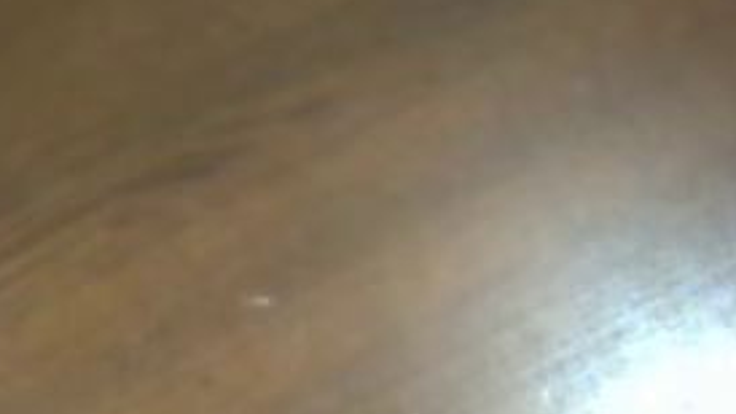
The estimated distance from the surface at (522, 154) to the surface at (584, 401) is 116 mm.
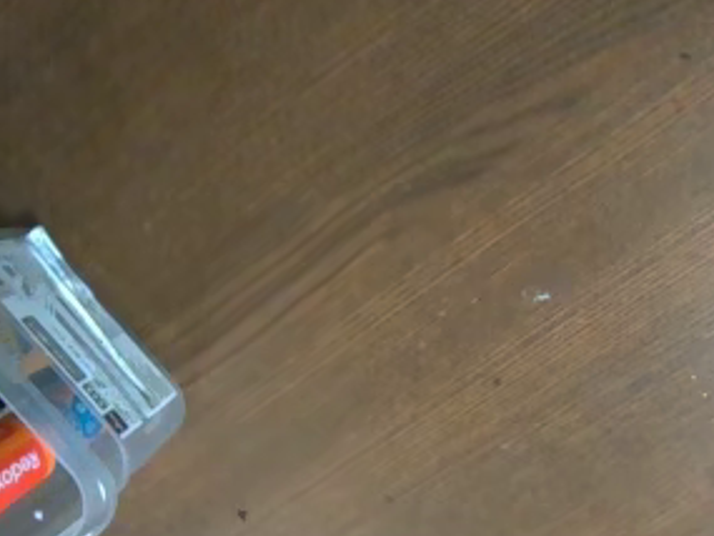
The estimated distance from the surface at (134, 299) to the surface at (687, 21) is 269 mm.
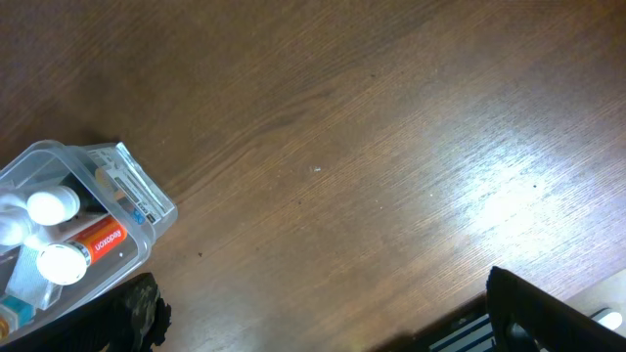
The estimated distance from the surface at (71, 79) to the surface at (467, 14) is 423 mm.
